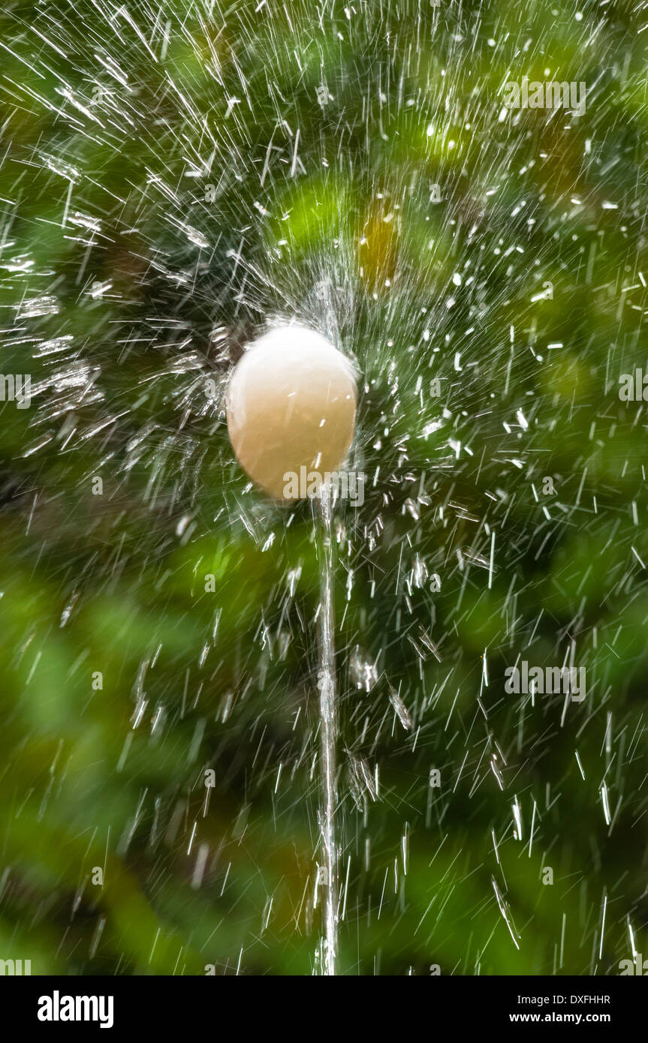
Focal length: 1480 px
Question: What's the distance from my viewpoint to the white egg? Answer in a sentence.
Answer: It's 47.5 cm away.

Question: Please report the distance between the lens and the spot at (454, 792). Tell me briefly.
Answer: 50.0 cm from the camera.

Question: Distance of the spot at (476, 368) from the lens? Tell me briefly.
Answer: 50.7 cm from the camera.

